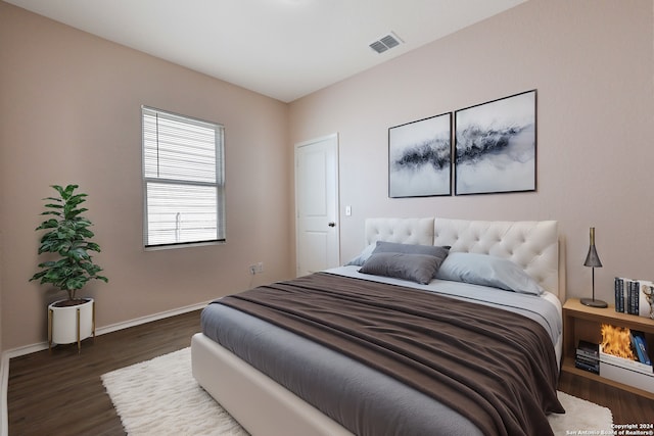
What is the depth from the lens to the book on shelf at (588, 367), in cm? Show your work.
Edge pixels: (575, 365), (599, 368)
True size across the line of sight ≈ 16.7 cm
Apparent size = sqrt((599 - 575)^2 + (368 - 365)^2) = 24 px
Focal length ≈ 290 px
Distance from the camera = focal length * true size / apparent size = 290 * 16.7 / 24 = 201.8 cm
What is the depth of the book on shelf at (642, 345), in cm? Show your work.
Edge pixels: (636, 330), (647, 364)
True size across the line of sight ≈ 22.8 cm
Apparent size = sqrt((647 - 636)^2 + (364 - 330)^2) = 36 px
Distance from the camera = focal length * true size / apparent size = 290 * 22.8 / 36 = 183.7 cm
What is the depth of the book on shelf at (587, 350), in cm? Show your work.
Edge pixels: (576, 348), (599, 354)
True size across the line of sight ≈ 16.6 cm
Apparent size = sqrt((599 - 576)^2 + (354 - 348)^2) = 24 px
Distance from the camera = focal length * true size / apparent size = 290 * 16.6 / 24 = 200.6 cm
